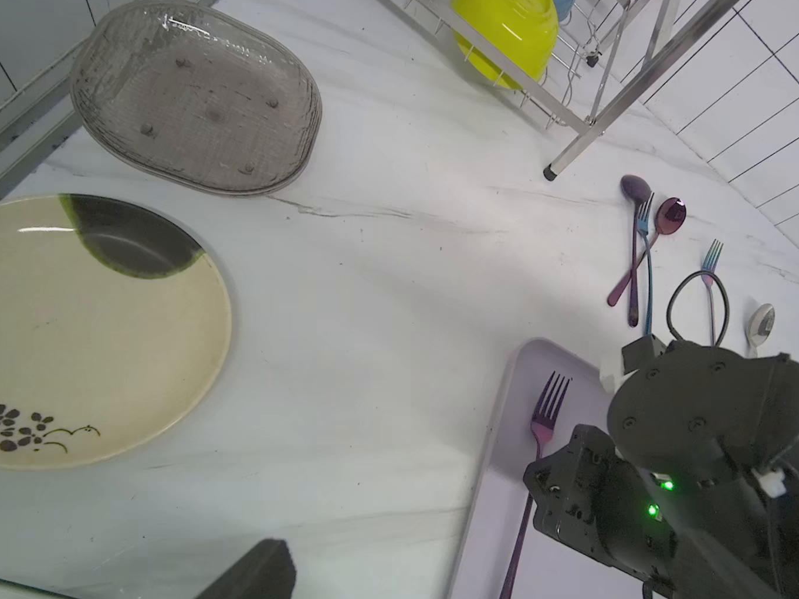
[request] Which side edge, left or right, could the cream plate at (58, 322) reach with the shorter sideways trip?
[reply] Left
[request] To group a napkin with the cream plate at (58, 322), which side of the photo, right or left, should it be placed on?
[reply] Left
